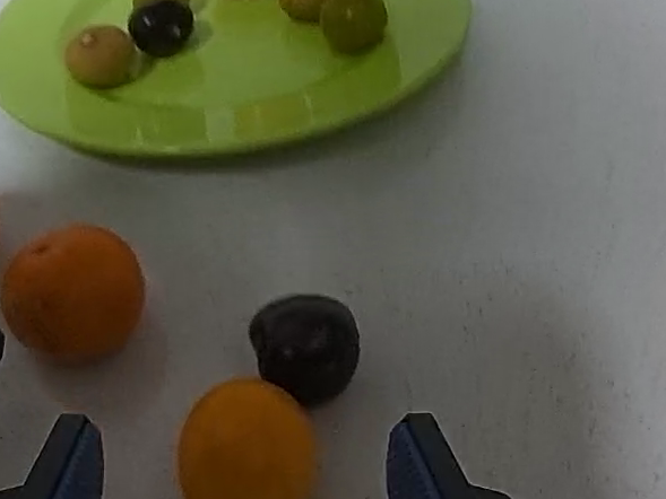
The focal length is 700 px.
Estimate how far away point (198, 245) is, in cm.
22.2
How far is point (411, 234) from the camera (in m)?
0.215
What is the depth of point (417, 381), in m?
0.180
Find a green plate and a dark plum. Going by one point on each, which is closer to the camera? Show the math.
Green plate: at (405, 54), depth ≈ 25.5 cm
Dark plum: at (304, 348), depth ≈ 16.6 cm
Compare the depths: 16.6 < 25.5
Closer to the camera: dark plum
